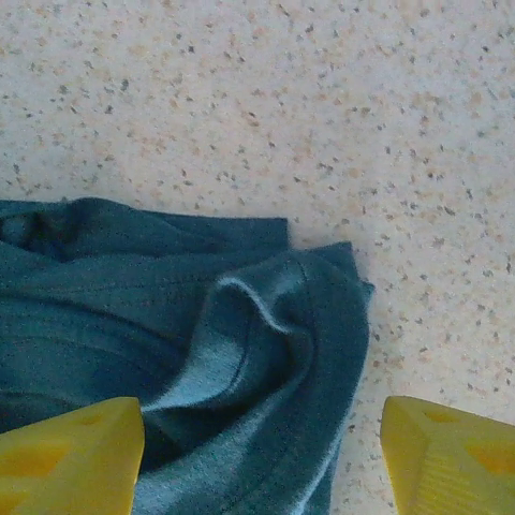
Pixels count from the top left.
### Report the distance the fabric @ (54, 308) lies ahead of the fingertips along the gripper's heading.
Close to 0.050 meters.

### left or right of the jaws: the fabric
It's left for the fabric.

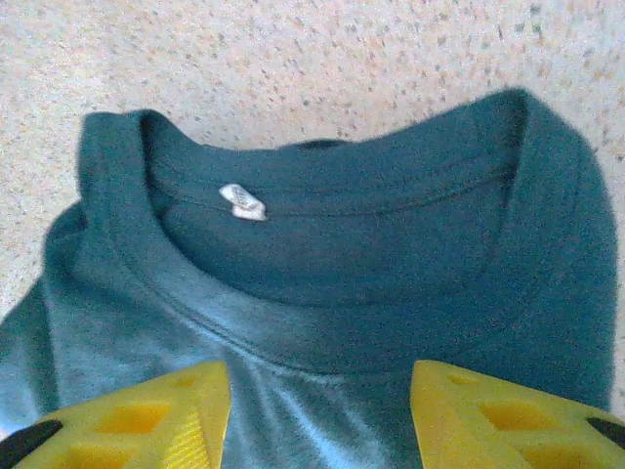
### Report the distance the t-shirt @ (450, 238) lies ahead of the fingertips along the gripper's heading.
Close to 0.043 meters.

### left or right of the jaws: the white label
It's left for the white label.

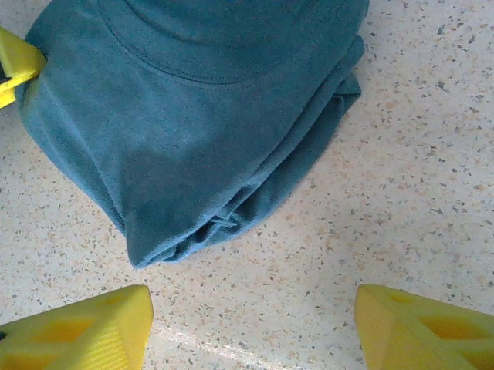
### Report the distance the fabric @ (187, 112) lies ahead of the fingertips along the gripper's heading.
Close to 0.112 meters.

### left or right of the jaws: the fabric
It's left for the fabric.

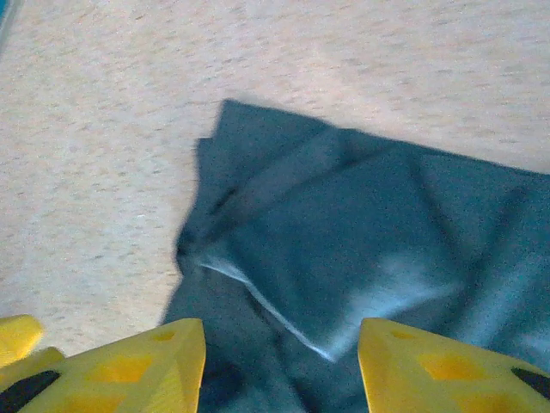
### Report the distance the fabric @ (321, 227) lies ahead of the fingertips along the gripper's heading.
Close to 0.099 meters.

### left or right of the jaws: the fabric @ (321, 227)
It's right for the fabric @ (321, 227).

